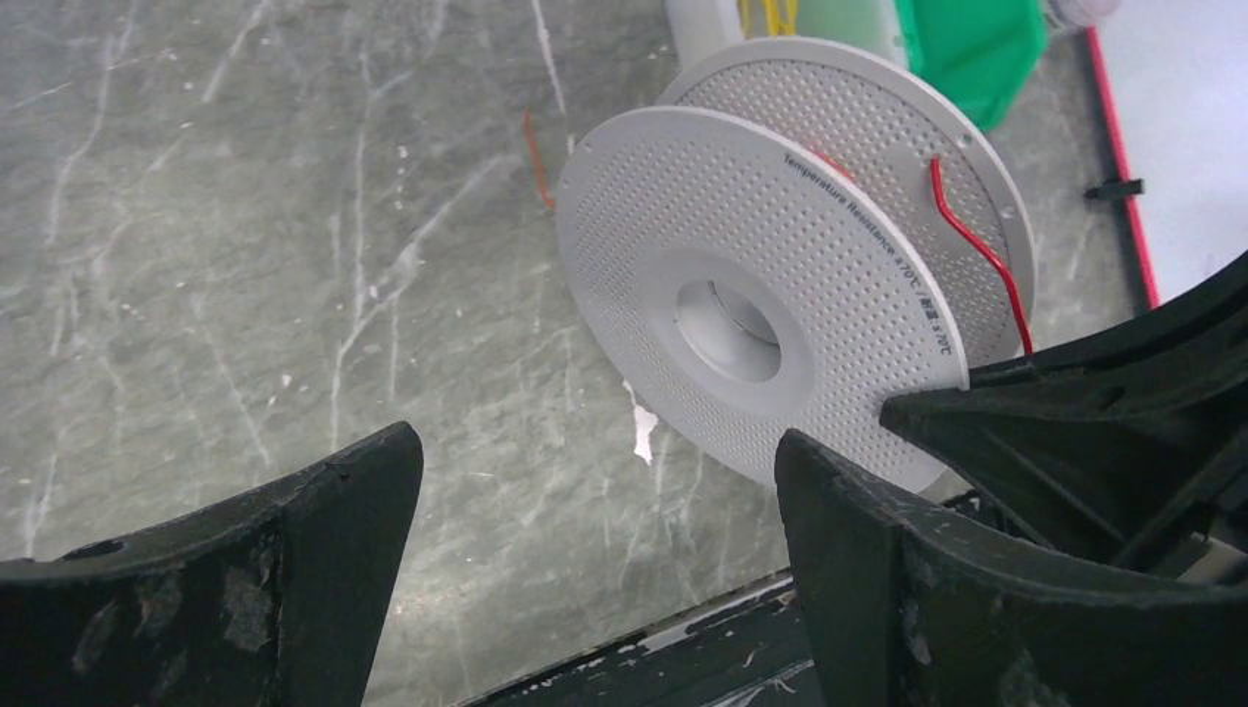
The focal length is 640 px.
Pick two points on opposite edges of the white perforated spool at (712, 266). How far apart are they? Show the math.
True size: about 15.5 cm
Endpoints: (571, 156), (883, 400)
Apparent size = sqrt((883 - 571)^2 + (400 - 156)^2) = 396 px
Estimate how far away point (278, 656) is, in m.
0.09
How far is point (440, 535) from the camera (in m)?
0.38
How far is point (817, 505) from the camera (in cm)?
11.5
